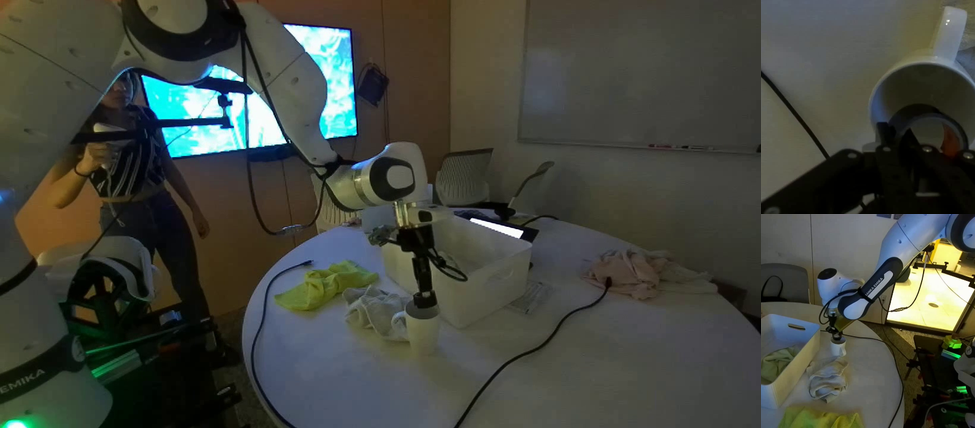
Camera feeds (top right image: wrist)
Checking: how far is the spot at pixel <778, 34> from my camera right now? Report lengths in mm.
303 mm
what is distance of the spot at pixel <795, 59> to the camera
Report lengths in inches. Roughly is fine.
12 in
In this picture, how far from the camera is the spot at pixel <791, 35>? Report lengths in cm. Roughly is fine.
30 cm
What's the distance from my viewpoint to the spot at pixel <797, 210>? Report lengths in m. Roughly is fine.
0.08 m
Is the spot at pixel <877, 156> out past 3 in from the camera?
yep
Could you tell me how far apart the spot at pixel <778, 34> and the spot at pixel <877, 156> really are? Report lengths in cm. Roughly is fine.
25 cm
